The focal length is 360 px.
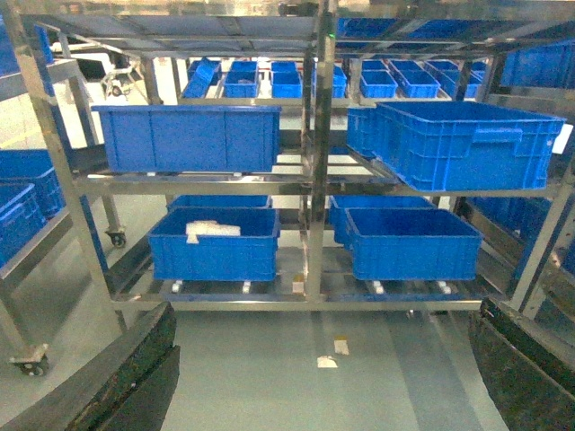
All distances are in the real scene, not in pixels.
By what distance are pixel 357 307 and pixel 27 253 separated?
1.068m

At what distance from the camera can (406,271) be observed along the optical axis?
1250 millimetres

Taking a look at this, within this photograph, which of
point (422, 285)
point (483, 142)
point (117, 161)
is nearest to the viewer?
point (483, 142)

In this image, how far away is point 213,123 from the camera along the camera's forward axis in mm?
930

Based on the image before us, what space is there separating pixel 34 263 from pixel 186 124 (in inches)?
28.86

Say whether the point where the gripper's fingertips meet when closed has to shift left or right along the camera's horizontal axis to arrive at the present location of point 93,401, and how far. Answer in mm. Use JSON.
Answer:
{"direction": "left", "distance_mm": 45}

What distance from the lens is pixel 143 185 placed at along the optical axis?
36.90 inches

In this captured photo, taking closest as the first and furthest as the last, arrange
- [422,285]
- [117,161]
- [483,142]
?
[483,142], [117,161], [422,285]

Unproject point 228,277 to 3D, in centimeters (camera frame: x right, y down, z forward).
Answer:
(-23.0, 18.0, 123.3)

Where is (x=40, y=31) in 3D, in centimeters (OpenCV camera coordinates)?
(-67.8, -51.4, 96.0)

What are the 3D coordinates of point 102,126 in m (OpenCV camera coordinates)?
(-0.509, -0.260, 0.951)

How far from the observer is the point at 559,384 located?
73 millimetres

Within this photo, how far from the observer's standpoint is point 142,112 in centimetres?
92.3

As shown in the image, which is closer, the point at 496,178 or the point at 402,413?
the point at 496,178

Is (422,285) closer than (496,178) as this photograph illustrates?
No

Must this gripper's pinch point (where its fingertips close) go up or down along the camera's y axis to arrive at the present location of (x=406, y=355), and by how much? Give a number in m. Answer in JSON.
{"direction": "down", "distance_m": 0.451}

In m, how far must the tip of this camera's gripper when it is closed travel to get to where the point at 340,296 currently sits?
1.106

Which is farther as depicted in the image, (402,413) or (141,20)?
(402,413)

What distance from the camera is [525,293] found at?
1.136m

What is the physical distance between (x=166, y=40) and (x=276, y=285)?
875mm

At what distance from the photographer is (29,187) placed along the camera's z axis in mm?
1226

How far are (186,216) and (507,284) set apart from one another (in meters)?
1.197

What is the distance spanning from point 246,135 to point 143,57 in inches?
30.31

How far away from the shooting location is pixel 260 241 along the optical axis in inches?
46.41

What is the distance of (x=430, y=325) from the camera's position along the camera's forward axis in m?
1.438

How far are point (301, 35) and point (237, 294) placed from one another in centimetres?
79.4

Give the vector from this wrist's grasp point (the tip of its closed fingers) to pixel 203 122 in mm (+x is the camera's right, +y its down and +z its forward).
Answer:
(-247, -285, 829)
